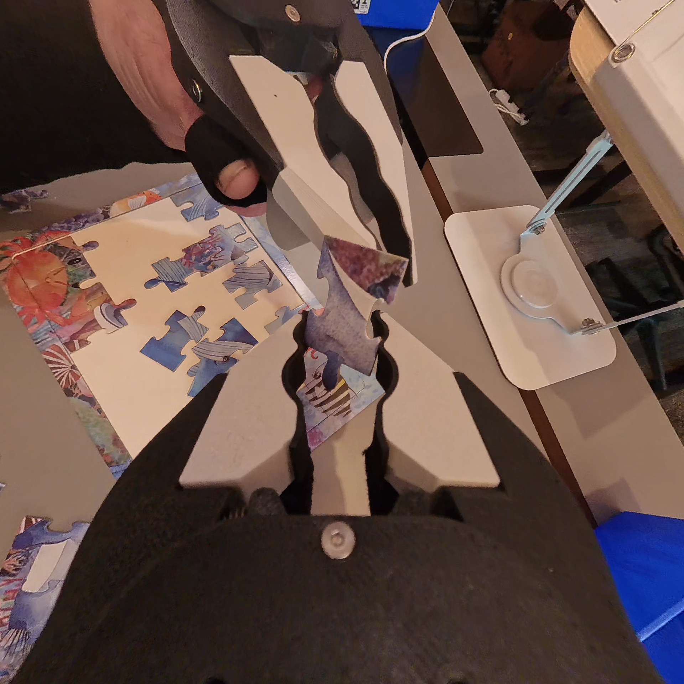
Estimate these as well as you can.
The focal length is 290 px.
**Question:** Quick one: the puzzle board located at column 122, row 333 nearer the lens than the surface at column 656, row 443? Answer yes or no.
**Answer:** yes

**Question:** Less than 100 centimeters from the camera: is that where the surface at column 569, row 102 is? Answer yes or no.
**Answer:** no

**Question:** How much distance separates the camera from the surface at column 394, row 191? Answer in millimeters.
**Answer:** Approximately 129 millimeters.

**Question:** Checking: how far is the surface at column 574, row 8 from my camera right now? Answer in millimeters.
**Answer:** Depth: 1688 millimeters.

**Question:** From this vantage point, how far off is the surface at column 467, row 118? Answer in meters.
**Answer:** Close to 0.423 meters.

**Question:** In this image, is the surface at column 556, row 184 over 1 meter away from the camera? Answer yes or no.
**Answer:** yes

